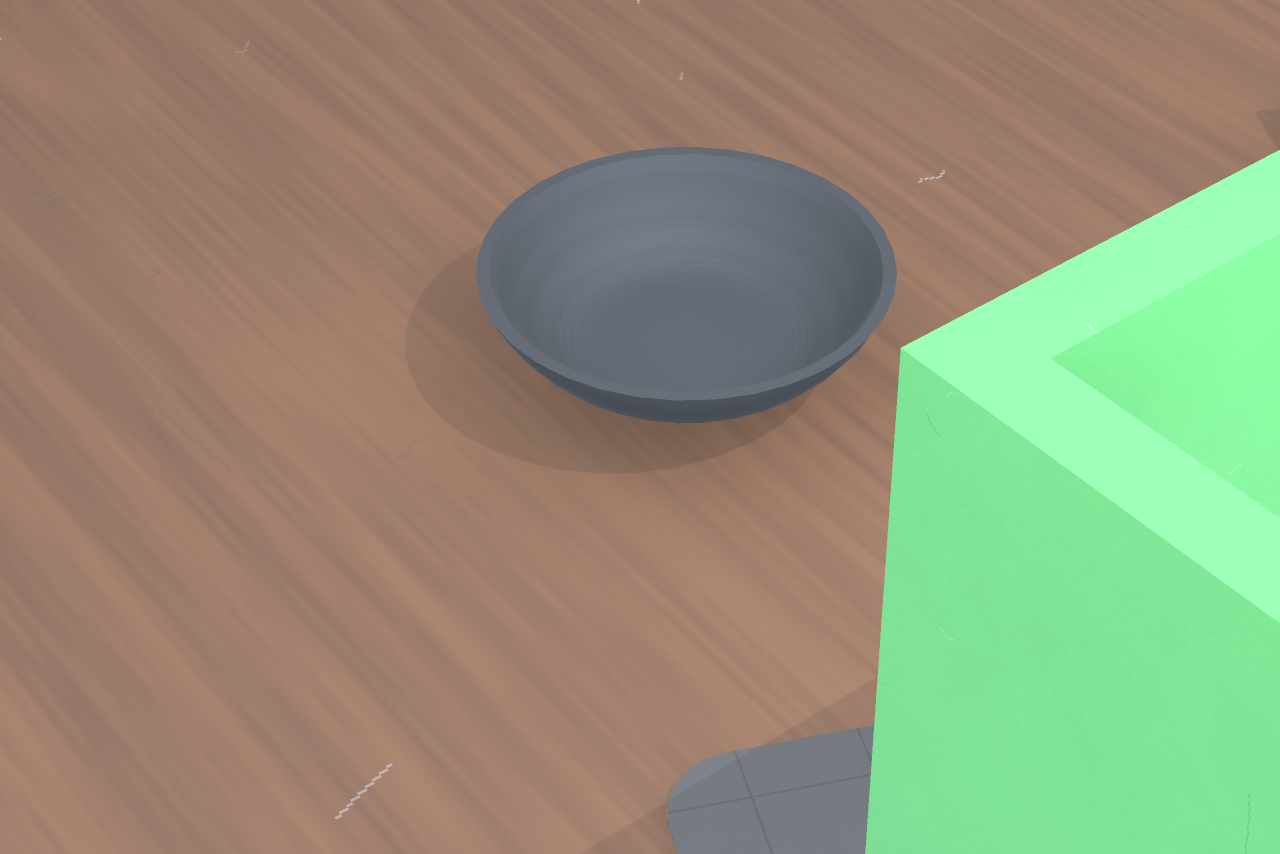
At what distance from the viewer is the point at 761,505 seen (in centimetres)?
58.9

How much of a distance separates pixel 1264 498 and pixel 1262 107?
31.4 centimetres

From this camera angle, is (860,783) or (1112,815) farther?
(860,783)

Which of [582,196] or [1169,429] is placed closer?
[1169,429]

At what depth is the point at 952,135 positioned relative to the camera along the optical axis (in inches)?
27.38

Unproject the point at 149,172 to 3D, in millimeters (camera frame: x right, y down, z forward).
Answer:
(-123, -64, 685)

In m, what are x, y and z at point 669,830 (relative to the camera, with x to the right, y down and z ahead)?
(0.006, 0.076, 0.518)

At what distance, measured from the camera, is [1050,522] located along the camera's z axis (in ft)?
1.132

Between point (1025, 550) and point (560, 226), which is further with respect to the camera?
point (560, 226)

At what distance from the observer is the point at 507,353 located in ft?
2.064

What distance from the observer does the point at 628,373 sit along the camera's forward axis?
61.7 cm

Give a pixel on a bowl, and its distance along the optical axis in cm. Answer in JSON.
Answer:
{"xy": [686, 281], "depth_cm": 64.3}

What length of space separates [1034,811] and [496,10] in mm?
413

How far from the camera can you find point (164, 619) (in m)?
0.563

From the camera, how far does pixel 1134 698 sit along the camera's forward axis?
1.135 ft

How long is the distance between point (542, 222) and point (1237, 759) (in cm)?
32.8

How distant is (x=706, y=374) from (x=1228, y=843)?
0.287 m

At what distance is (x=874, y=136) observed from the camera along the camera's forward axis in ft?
2.282
